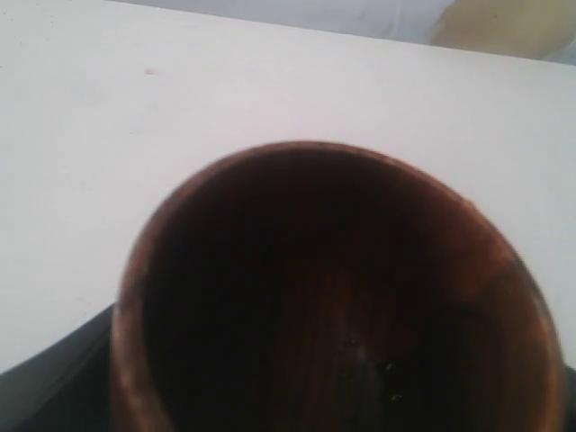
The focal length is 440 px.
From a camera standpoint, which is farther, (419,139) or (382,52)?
(382,52)

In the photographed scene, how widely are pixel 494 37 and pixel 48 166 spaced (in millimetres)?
374

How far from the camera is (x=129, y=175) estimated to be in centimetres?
26.6

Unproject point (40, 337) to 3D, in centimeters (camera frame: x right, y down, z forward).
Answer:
(-10.6, 6.1, 19.3)

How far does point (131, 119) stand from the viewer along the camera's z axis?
0.305m

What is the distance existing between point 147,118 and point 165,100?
0.025 metres

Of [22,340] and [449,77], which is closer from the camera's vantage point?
[22,340]

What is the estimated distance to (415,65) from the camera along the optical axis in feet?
1.274

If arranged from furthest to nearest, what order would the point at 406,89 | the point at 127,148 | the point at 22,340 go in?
the point at 406,89
the point at 127,148
the point at 22,340

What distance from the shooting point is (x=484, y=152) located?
310 mm

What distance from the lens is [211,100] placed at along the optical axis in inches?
12.90

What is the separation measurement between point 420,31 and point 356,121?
14.5cm

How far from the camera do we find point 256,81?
0.351 m

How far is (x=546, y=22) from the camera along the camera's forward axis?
0.382 m

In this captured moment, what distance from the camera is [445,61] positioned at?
0.396 meters

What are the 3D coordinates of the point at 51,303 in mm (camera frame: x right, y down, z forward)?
(-107, 49, 204)

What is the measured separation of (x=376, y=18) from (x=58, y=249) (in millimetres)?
326

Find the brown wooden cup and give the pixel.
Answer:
(333, 298)
